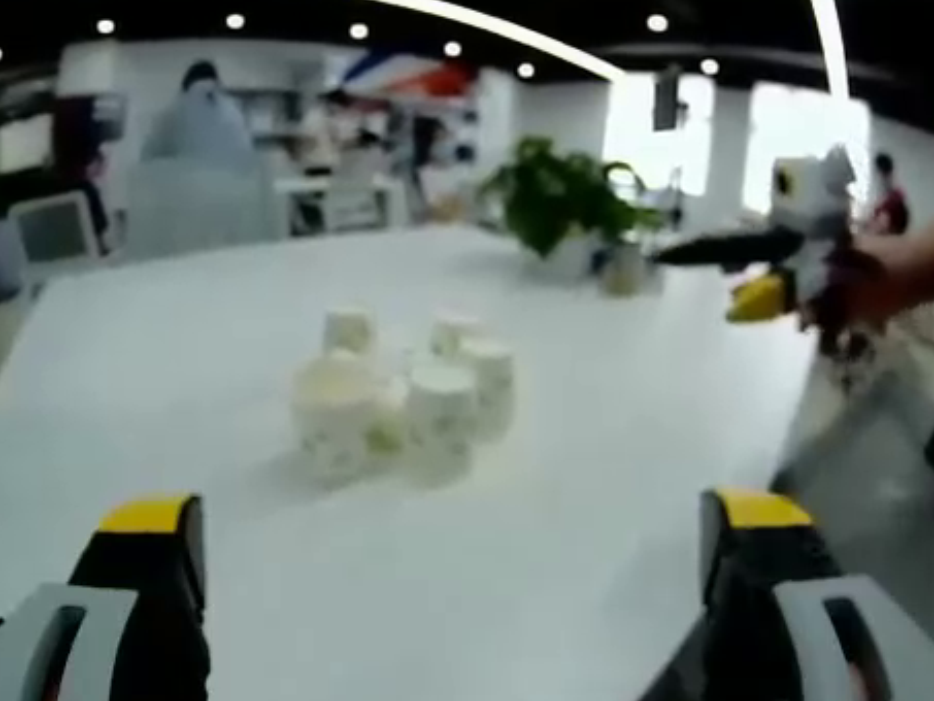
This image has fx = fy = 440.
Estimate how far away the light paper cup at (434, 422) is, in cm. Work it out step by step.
True size ≈ 5.2 cm
Opposite edges: (407, 422), (475, 422)
Size in the image = 475 - 407 = 68 px
Depth = focal length · true size / size in the image = 440 · 5.2 / 68 = 33.6 cm
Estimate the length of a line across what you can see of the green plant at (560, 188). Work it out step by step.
True size ≈ 29.3 cm
Opposite edges: (516, 144), (613, 241)
Size in the image = √((613 - 516)² + (241 - 144)²) = 137 px
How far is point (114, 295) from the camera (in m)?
0.689
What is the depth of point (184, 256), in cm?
98.6
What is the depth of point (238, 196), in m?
1.094
